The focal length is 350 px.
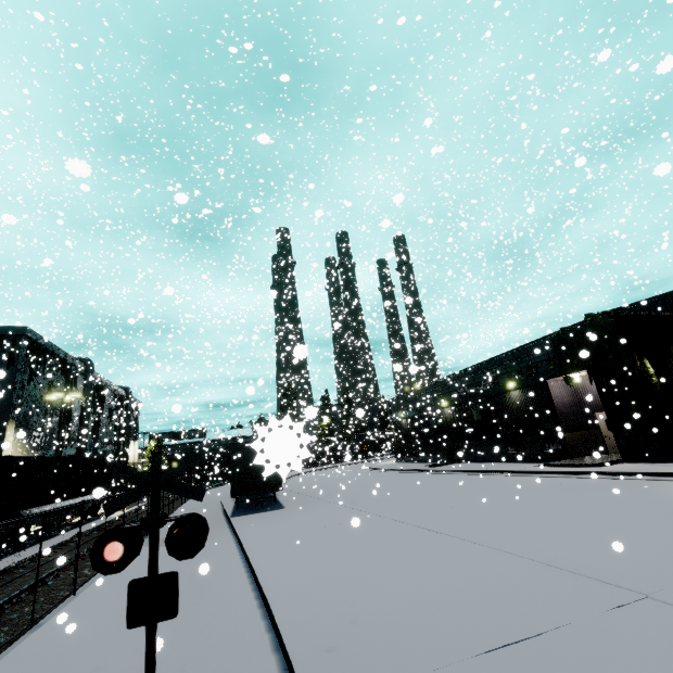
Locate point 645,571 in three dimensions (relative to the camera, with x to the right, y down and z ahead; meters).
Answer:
(5.69, 4.34, 6.45)

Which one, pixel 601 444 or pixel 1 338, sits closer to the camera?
pixel 601 444

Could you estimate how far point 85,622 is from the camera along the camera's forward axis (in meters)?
7.12

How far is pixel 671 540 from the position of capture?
783cm

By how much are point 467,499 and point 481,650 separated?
40.9 ft

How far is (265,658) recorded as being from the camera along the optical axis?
5.59 m

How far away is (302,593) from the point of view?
6760 mm

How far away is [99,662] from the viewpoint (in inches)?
220

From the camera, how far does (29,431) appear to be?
101 feet

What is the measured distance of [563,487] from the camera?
50.5ft

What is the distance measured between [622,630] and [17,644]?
10.0 metres

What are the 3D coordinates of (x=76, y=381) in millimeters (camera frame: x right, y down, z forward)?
(-30432, 5334, 40361)

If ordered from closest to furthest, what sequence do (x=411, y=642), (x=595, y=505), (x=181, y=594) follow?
(x=411, y=642) < (x=181, y=594) < (x=595, y=505)

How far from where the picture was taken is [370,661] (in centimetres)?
434

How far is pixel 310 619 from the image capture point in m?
5.65

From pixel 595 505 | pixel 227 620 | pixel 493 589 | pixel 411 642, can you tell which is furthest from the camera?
pixel 595 505

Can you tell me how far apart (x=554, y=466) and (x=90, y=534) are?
1008 inches

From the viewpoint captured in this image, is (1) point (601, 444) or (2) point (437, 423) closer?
(1) point (601, 444)

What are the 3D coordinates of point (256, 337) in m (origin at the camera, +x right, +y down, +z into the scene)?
(-2.32, 0.03, 10.09)

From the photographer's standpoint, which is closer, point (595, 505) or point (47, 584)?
point (47, 584)

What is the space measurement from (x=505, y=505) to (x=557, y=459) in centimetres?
1206

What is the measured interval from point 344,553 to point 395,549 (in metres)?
1.33

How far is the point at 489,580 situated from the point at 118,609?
25.8 ft
